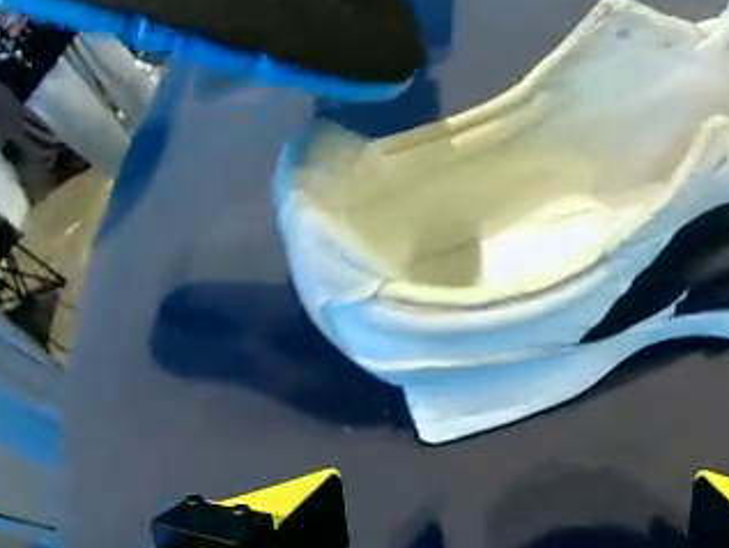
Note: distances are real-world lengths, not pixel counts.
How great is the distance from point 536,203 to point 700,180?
89 mm

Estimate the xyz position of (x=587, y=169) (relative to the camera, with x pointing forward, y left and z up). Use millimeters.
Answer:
(169, -84, 42)

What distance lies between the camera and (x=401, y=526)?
181mm

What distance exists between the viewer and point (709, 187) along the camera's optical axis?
97 millimetres

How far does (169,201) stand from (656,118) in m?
0.34

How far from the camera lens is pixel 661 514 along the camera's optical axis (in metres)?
0.14

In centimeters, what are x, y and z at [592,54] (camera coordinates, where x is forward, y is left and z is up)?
(13.0, -6.7, 7.2)

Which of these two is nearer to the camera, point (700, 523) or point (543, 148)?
point (700, 523)

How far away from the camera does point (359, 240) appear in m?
0.12

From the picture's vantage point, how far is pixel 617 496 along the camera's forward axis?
5.98 inches

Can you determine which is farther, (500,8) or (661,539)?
(500,8)

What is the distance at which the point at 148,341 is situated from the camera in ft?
0.97

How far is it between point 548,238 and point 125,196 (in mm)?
373

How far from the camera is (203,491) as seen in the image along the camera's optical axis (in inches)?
8.94

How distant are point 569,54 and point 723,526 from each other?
5.53 inches

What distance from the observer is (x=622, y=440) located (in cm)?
16.1

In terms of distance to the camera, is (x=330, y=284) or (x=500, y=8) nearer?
(x=330, y=284)

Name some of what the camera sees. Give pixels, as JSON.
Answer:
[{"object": "shoe", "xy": [603, 222]}]
